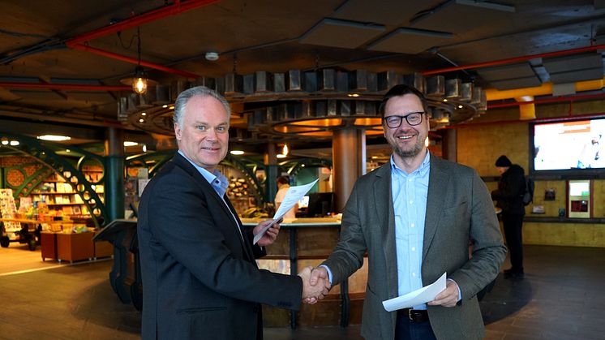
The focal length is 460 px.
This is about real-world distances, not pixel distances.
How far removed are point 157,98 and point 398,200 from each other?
178 inches

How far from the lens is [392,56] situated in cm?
652

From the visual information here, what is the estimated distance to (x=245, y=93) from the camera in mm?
5457

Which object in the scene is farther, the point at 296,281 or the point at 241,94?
the point at 241,94

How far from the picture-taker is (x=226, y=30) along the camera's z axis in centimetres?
529

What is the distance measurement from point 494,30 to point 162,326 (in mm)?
5132

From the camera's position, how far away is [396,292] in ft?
6.72

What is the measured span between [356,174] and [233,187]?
13.0m

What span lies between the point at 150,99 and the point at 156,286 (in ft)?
15.4

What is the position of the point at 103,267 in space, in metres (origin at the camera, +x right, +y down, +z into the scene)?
(-4.19, 2.05, 9.72)

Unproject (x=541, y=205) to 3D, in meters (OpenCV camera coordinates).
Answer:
(5.83, 0.87, 11.26)

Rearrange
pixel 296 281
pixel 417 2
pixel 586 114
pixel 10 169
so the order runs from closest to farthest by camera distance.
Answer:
pixel 296 281 < pixel 417 2 < pixel 586 114 < pixel 10 169

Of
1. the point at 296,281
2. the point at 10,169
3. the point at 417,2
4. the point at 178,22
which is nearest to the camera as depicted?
the point at 296,281

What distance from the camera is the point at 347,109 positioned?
652 centimetres

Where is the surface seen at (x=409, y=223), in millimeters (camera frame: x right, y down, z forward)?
(481, 242, 2082)

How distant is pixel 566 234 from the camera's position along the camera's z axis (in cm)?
1104

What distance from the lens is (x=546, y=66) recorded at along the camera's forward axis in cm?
654

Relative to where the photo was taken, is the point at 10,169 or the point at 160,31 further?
the point at 10,169

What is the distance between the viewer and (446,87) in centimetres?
592

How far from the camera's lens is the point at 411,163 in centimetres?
217

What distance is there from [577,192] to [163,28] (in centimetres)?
1007

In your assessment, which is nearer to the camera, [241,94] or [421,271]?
[421,271]

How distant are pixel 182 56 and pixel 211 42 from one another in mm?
788
